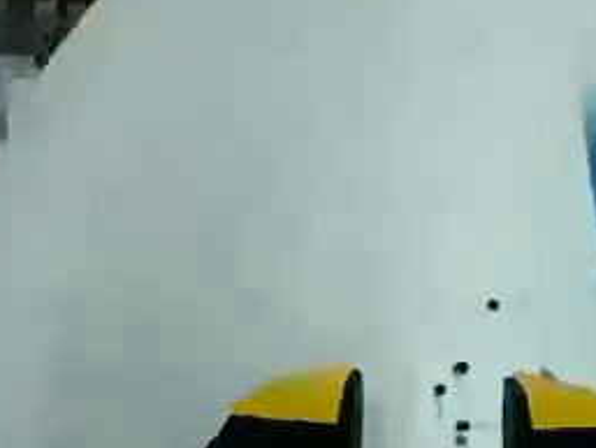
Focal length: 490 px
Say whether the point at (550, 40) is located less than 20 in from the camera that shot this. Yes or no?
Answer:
Yes.
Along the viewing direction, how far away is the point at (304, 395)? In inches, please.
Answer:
3.7 in.
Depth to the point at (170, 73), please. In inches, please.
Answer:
10.8 in.
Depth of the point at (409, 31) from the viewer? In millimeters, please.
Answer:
289 mm.
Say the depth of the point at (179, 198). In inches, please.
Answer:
9.2 in.
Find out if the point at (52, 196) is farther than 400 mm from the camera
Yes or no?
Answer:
No.
